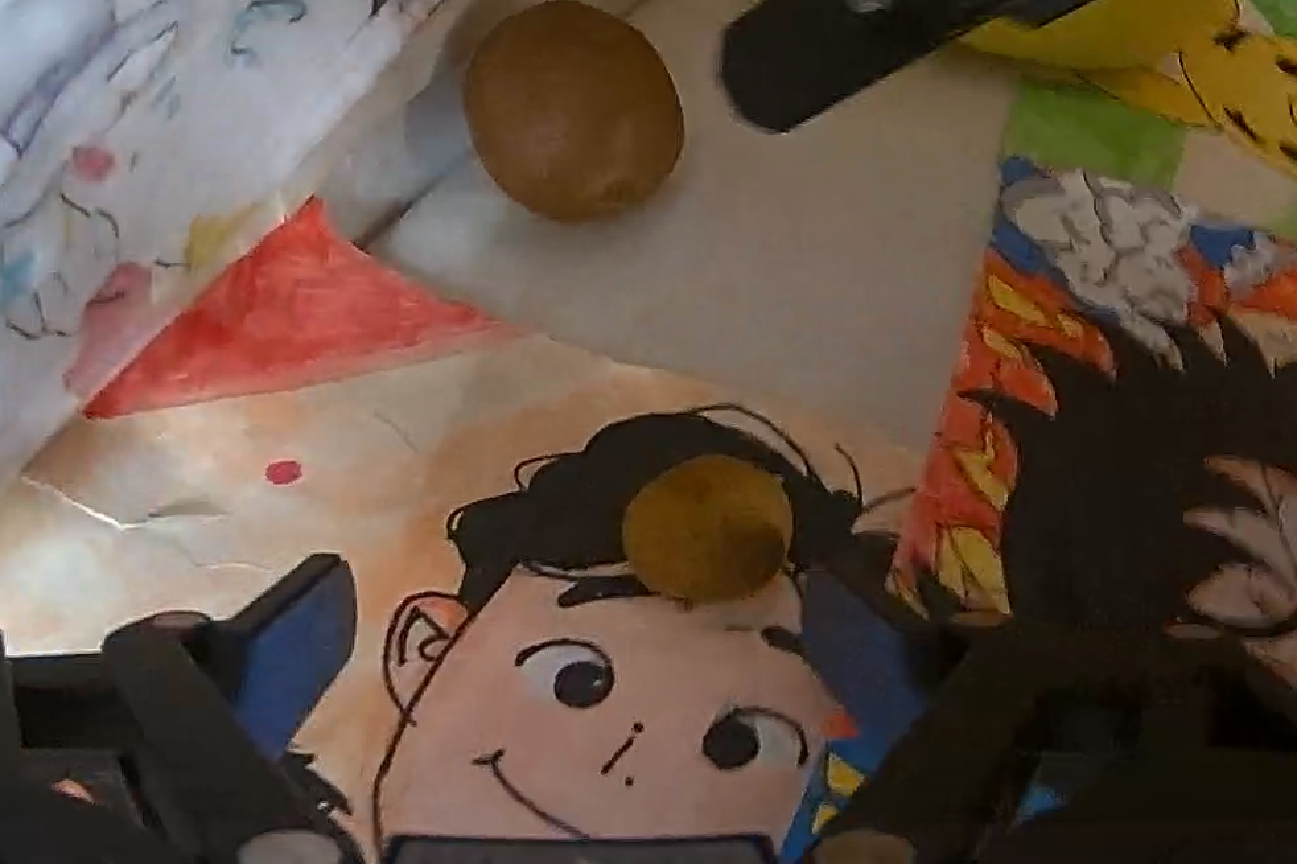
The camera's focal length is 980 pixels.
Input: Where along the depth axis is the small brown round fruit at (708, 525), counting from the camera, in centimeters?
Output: Maybe 16.4 centimeters.
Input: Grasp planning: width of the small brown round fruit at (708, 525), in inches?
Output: Approximately 1.2 inches.
